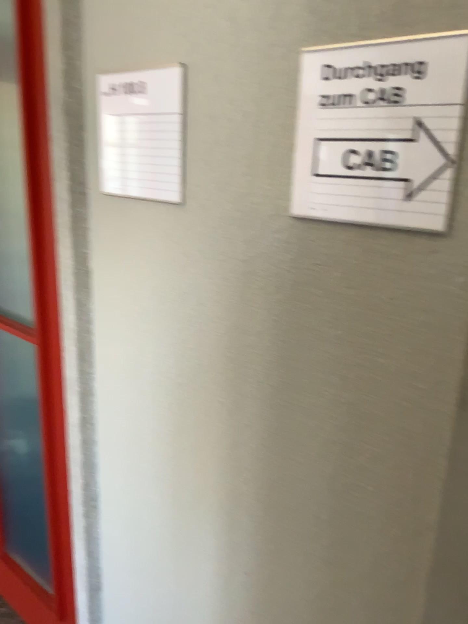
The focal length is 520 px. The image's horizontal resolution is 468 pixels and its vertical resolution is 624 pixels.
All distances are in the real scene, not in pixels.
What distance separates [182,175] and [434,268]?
17.1 inches

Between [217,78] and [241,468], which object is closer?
[217,78]

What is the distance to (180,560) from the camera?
1056mm

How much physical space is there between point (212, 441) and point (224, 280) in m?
0.30

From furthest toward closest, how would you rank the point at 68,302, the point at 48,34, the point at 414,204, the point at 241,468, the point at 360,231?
the point at 68,302 > the point at 48,34 > the point at 241,468 > the point at 360,231 > the point at 414,204

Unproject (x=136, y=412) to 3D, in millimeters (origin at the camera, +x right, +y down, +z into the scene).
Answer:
(-197, 218, 1056)

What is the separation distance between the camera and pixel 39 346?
1.25 meters

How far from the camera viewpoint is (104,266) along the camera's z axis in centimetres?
102

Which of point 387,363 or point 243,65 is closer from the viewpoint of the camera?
point 387,363

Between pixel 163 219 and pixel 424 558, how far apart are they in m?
0.65

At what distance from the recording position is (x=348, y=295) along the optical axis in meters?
0.69

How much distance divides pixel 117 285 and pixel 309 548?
58 centimetres

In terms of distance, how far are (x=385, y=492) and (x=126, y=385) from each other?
56cm

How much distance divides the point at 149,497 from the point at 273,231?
66 cm

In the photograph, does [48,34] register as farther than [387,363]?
Yes

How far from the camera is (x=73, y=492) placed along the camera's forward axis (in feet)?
4.02

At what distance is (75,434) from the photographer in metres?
1.18

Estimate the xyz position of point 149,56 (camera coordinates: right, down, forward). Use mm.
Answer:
(-140, -414, 859)

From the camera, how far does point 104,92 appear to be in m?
0.94

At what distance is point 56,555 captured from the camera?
1.48 m

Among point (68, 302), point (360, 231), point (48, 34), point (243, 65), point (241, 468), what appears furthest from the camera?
point (68, 302)

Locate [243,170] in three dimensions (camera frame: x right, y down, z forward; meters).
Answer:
(0.02, -0.20, 0.77)

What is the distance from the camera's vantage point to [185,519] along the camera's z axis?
102 centimetres
